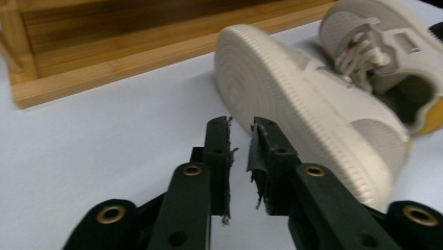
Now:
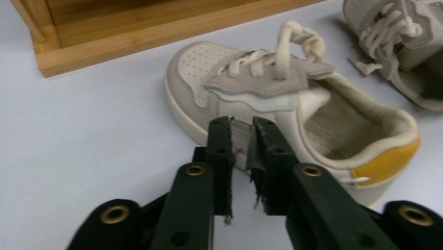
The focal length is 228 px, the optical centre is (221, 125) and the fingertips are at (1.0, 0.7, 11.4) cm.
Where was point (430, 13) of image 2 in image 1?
[396, 43]
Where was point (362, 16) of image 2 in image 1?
[336, 42]
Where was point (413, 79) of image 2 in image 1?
[387, 101]
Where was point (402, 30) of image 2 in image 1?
[372, 59]
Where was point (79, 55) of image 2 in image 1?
[57, 86]
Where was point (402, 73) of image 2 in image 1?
[376, 96]
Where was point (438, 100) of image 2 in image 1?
[410, 124]
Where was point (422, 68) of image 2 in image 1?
[395, 91]
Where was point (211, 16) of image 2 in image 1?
[192, 42]
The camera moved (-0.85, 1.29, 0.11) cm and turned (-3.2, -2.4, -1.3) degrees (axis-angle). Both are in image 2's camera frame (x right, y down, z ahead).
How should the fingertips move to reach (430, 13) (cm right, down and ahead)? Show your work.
Match in image 1: (396, 43)
Lens distortion: small
Without the rotation = (396, 43) rotated by (3.2, 2.4, 1.3) degrees = (418, 30)
Disparity in y = 30 - 13 = 17 px
Pixels from centre = 30 - 125 = -95 px
Depth = (focal length * move down - pixels from centre * move ahead) / disparity = (228 * 1.29 - (-95) * 0.11) / 17 = (294.12 - (-10.45)) / 17 = 304.57 / 17 = 17.9 cm
Right of the camera ~ 16.6 cm
Down from the camera ~ -8.9 cm
Offset = (right, down, depth) - fingertips = (16.6, -8.9, 17.9) - (1.0, 0.7, 11.4) = (15.6, -9.6, 6.5) cm
Would closing now pinch that exact spot? no
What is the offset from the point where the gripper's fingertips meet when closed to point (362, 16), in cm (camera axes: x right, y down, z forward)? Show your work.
Match in image 1: (336, 42)
Lens distortion: small, but there's too little parallax to triangulate reliably
Estimated depth ~ 22.6 cm
Right of the camera ~ 14.1 cm
Down from the camera ~ -11.0 cm
Offset = (right, down, depth) - fingertips = (14.1, -11.0, 22.6) - (1.0, 0.7, 11.4) = (13.1, -11.7, 11.2) cm
Would closing now pinch that exact spot? no
